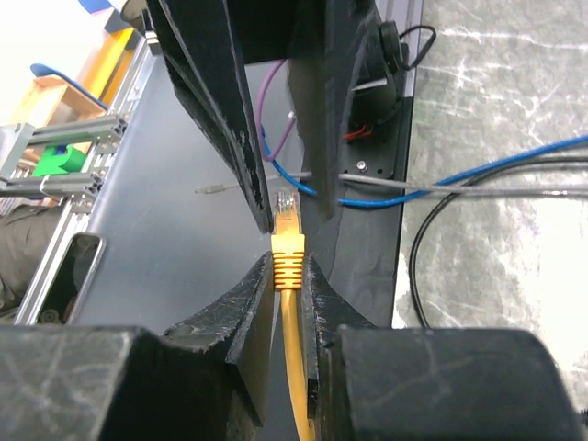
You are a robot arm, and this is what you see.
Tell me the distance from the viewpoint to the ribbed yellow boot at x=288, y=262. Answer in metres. Depth: 0.138 metres.
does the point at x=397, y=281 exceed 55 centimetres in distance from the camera No
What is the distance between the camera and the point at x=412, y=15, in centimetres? It's 48.4 centimetres away.
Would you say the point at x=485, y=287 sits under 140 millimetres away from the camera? No
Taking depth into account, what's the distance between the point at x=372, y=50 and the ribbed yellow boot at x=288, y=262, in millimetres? ~250 millimetres
